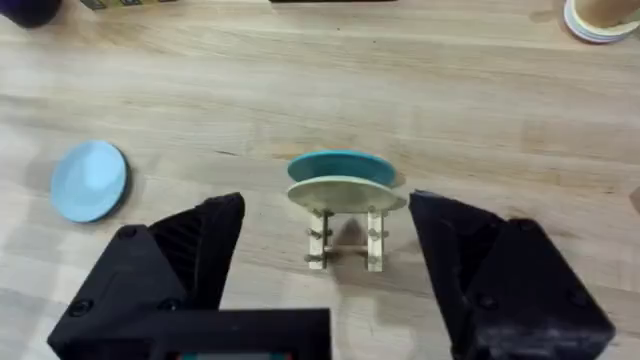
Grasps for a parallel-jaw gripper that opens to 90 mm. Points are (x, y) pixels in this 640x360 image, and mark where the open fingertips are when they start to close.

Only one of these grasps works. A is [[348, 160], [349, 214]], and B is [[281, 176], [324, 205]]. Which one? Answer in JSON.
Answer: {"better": "A", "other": "slips"}

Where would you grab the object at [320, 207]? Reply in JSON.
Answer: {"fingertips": [[345, 160], [347, 215]]}

